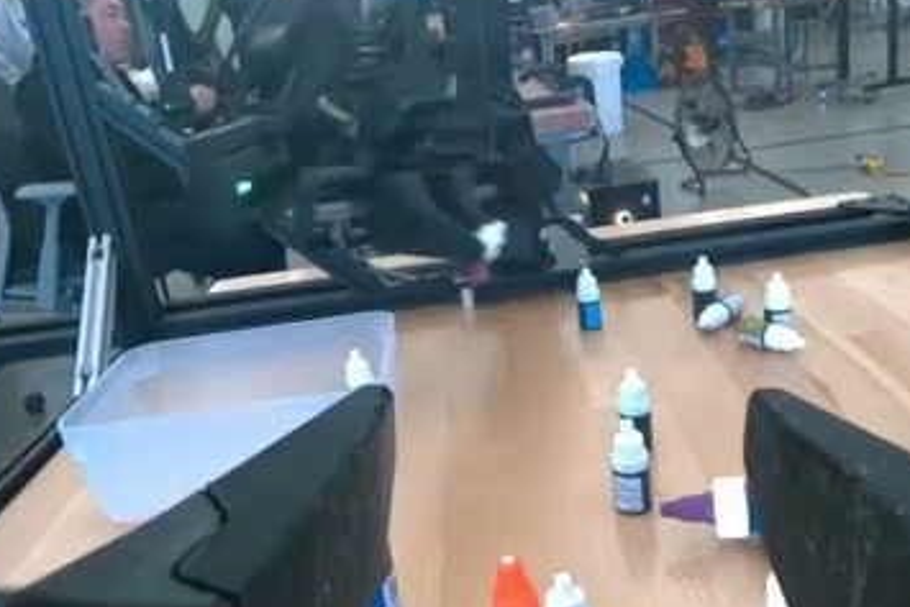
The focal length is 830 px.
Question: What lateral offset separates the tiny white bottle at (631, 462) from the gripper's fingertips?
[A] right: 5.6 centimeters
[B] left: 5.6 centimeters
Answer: A

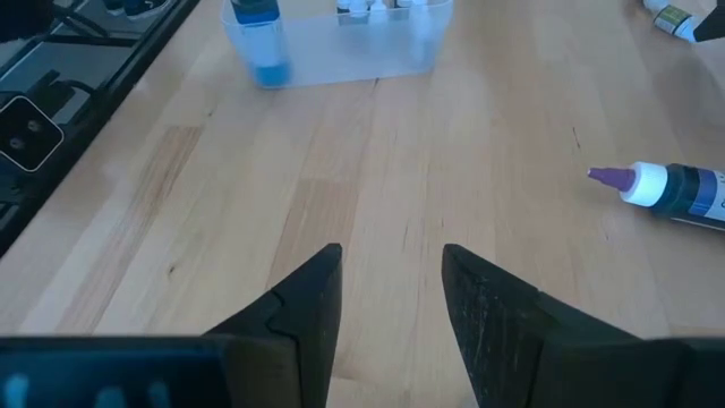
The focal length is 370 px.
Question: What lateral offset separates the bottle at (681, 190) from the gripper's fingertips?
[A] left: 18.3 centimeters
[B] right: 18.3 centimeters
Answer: B

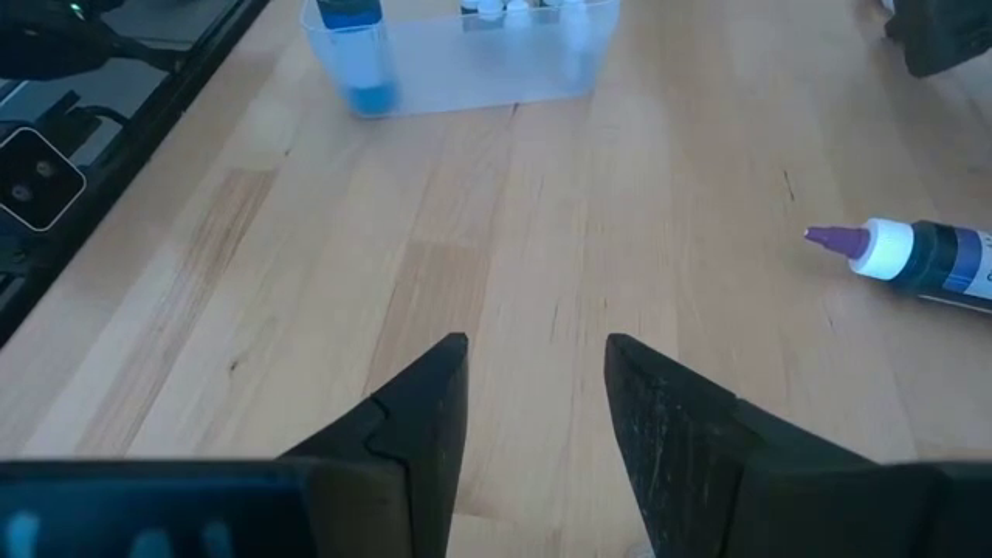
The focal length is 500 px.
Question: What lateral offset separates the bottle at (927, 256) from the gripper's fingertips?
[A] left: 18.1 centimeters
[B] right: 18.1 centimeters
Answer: B

